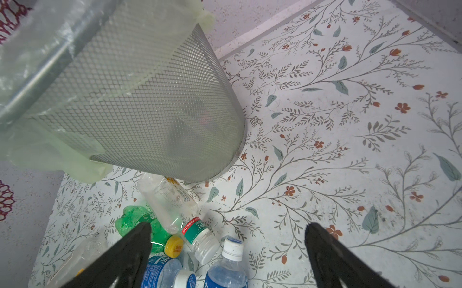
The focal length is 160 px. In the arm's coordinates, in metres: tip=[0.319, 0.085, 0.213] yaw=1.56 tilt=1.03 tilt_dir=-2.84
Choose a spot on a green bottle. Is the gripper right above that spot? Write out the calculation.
Green bottle: pixel (167, 243)
Where the gripper would land: (287, 230)
Offset right in the image ≈ -0.198 m
Offset up in the image ≈ -0.017 m
Image right, in the arm's axes = (cos(yaw), sin(yaw)) = (cos(1.56), sin(1.56)) = (0.011, 1.000)
Image up, in the arm's axes = (-sin(yaw), cos(yaw)) = (-1.000, 0.011)
Move = offset right × image right + offset up × image up = -0.198 × (0.011, 1.000) + (-0.017) × (-1.000, 0.011) = (0.015, -0.198) m
New position = tip + move = (0.319, 0.085) + (0.015, -0.198) = (0.334, -0.113) m
Length of the move = √(0.015² + (-0.198)²) = 0.199 m
Lined up (within 0.02 m)? 0.199 ≥ 0.02, so no
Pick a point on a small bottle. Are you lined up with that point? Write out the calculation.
Small bottle: pixel (227, 275)
Where the gripper would land: (287, 230)
Offset right in the image ≈ -0.082 m
Offset up in the image ≈ -0.051 m
Image right, in the arm's axes = (cos(yaw), sin(yaw)) = (cos(1.56), sin(1.56)) = (0.011, 1.000)
Image up, in the arm's axes = (-sin(yaw), cos(yaw)) = (-1.000, 0.011)
Move = offset right × image right + offset up × image up = -0.082 × (0.011, 1.000) + (-0.051) × (-1.000, 0.011) = (0.050, -0.083) m
New position = tip + move = (0.319, 0.085) + (0.050, -0.083) = (0.369, 0.002) m
Length of the move = √(0.050² + (-0.083)²) = 0.097 m
Lined up (within 0.02 m)? 0.097 ≥ 0.02, so no
